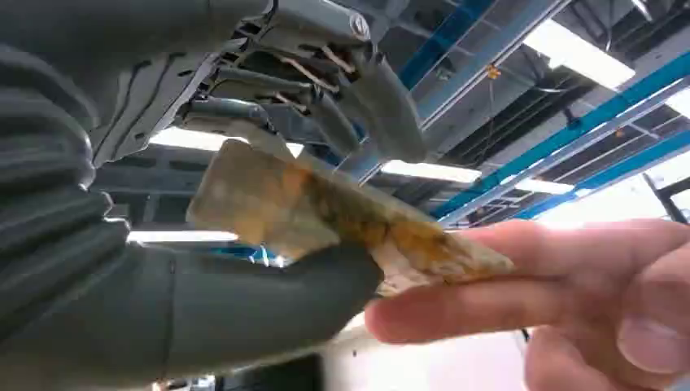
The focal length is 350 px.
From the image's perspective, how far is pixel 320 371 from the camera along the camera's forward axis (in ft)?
3.045
